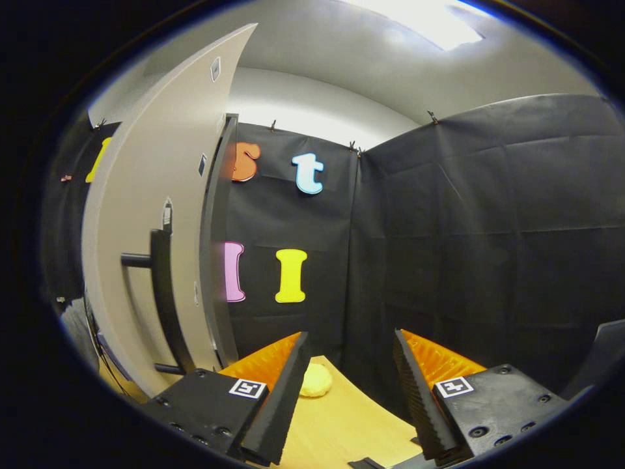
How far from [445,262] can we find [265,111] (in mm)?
1467

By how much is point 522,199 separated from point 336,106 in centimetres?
159.5

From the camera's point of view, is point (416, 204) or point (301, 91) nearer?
point (416, 204)

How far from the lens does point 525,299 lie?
0.339 meters

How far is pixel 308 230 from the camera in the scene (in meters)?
1.048

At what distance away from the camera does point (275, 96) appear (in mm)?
1213

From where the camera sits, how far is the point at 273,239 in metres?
0.979

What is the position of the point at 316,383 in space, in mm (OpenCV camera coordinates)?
(-19, 532, 502)

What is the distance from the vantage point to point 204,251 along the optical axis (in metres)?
0.367

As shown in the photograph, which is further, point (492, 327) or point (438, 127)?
point (438, 127)

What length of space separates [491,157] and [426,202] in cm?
34.4

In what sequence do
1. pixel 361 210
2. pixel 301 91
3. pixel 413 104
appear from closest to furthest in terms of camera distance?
pixel 361 210 → pixel 301 91 → pixel 413 104

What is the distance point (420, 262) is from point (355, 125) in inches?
54.54

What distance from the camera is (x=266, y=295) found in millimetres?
945

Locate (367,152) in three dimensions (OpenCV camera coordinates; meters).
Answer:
(0.306, -0.554, 1.118)

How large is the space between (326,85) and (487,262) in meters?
1.938

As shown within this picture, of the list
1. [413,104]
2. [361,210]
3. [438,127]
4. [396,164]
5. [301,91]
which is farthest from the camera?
[413,104]

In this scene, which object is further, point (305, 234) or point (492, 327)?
point (305, 234)

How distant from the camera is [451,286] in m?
0.594

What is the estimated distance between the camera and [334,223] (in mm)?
1104

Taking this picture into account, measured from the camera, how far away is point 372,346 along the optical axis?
0.894 meters

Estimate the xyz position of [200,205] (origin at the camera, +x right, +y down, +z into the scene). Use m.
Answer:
(-0.217, -0.062, 0.355)

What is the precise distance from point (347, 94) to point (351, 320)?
6.849 ft
